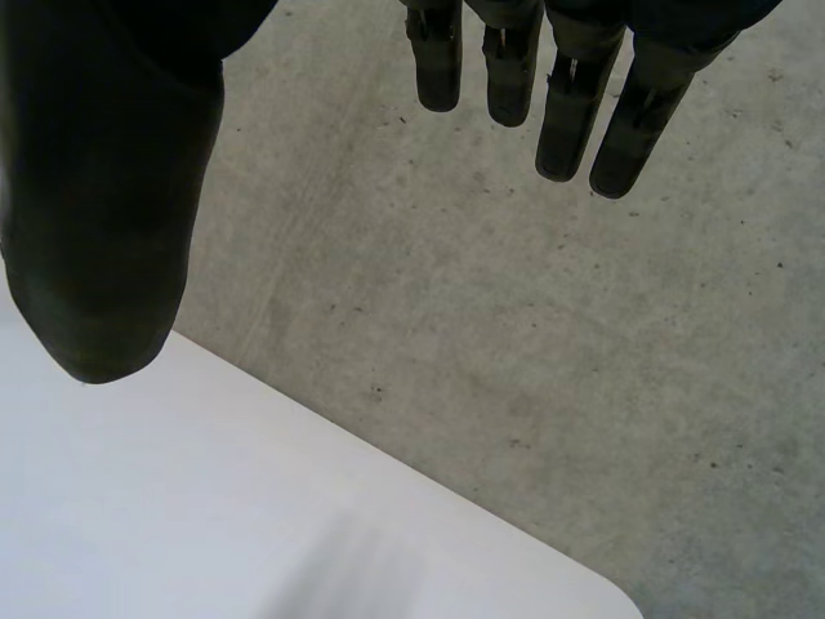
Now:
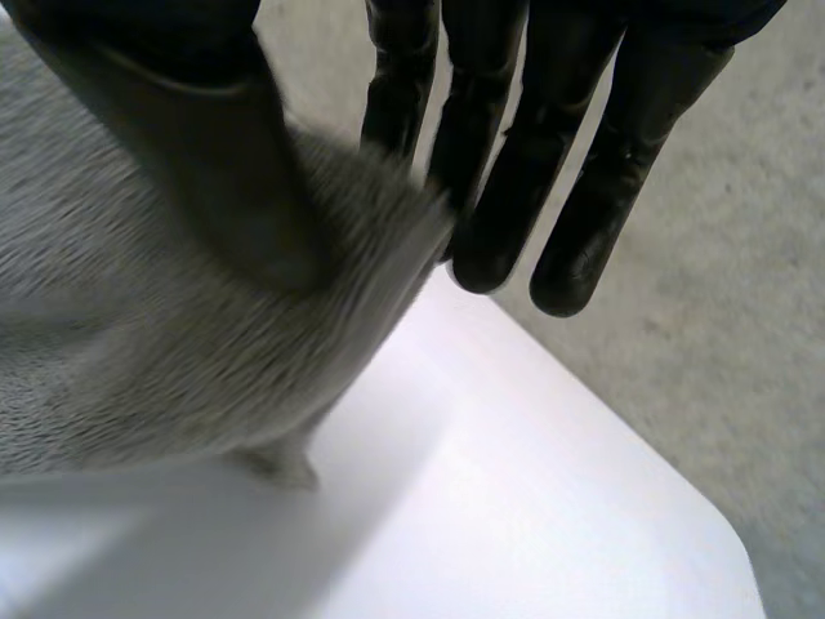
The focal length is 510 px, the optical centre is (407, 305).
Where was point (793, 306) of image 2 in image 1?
[607, 401]
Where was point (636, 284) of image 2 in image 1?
[491, 410]
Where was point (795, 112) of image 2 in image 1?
[559, 265]
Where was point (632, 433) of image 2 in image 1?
[526, 536]
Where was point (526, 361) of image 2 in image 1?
[422, 500]
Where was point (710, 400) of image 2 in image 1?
[576, 490]
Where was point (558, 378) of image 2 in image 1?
[453, 506]
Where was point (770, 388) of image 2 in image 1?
[614, 469]
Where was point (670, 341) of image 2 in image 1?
[531, 450]
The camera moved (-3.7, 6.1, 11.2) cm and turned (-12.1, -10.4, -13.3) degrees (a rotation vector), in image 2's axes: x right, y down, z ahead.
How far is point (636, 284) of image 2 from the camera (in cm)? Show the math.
Match in image 1: (491, 410)
Lens distortion: small
With the camera's turn undone = (491, 410) rotated by (12.1, 10.4, 13.3) degrees = (571, 331)
Disparity in x = 571 - 636 = -65 px
Pixels from centre = 571 - 407 = 164 px
Depth = (focal length * move right - pixels from centre * move ahead) / disparity = (510 * (-3.7) - 164 * 11.2) / (-65) = (-1887 - 1836.8) / (-65) = -3723.8 / (-65) = 57.3 cm
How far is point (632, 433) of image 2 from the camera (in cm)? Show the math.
Match in image 1: (526, 536)
Lens distortion: small
With the camera's turn undone = (526, 536) rotated by (12.1, 10.4, 13.3) degrees = (571, 455)
Disparity in x = 571 - 632 = -61 px
Pixels from centre = 571 - 407 = 164 px
Depth = (focal length * move right - pixels from centre * move ahead) / disparity = (510 * (-3.7) - 164 * 11.2) / (-61) = (-1887 - 1836.8) / (-61) = -3723.8 / (-61) = 61.0 cm
